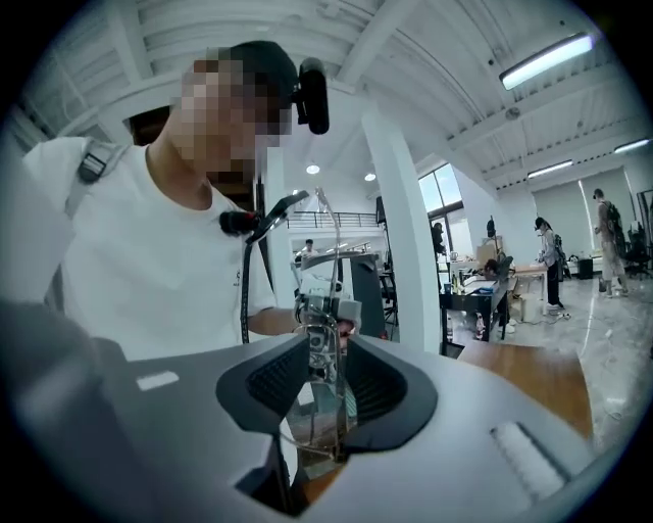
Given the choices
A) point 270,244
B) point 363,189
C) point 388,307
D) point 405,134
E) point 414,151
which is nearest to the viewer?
point 270,244

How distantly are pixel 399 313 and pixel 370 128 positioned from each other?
5.321 ft

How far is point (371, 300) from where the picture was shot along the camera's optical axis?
4.201ft

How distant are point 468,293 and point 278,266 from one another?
1547 mm

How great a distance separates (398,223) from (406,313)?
0.672 m

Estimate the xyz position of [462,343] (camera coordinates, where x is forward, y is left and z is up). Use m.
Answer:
(1.088, -1.281, -0.811)

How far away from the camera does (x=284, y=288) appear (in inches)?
32.38

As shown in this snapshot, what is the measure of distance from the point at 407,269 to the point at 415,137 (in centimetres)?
168.5

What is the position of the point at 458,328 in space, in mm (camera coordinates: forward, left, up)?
(1277, -1384, -740)

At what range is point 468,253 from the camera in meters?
4.379

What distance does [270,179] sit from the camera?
0.892 meters

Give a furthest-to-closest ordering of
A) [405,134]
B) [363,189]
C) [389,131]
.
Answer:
1. [363,189]
2. [405,134]
3. [389,131]

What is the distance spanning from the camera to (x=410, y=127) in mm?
1327

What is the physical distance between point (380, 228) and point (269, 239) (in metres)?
7.328

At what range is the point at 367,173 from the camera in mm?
5789

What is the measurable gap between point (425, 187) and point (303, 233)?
18.089ft

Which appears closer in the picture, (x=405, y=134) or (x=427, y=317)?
(x=427, y=317)

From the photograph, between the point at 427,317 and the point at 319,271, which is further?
the point at 319,271

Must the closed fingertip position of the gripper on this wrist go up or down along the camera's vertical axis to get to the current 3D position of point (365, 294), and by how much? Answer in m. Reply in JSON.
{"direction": "down", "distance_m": 0.247}

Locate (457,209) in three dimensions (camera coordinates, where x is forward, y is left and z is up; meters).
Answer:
(4.558, -4.727, 1.821)

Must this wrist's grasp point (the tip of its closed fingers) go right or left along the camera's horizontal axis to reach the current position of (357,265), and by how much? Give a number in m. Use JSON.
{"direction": "right", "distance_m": 0.245}

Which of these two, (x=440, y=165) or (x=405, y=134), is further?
(x=440, y=165)

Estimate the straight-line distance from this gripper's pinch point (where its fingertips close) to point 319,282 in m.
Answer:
0.194

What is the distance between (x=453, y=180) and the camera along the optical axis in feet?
14.275

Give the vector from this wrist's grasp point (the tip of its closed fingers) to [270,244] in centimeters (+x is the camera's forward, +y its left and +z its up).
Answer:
(71.5, 31.7, 13.5)

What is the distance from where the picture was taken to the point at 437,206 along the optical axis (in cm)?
524.3

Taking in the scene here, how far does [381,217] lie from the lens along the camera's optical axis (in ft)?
5.912
